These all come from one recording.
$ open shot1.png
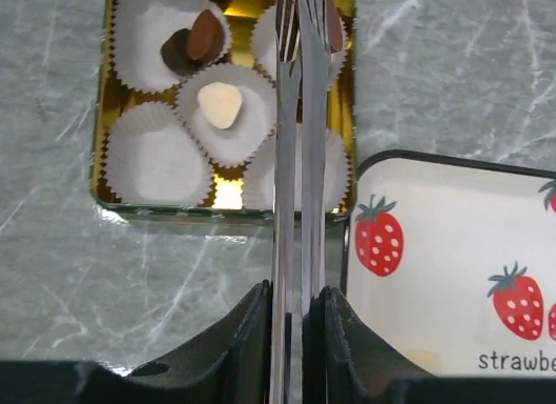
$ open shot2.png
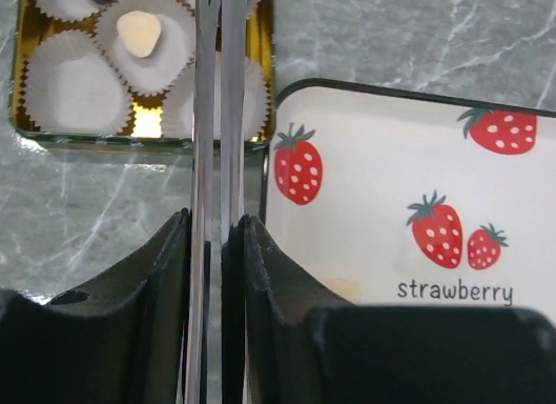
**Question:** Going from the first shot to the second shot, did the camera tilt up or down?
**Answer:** down

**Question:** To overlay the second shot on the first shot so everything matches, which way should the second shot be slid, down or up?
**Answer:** down

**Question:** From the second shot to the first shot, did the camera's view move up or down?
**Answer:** up

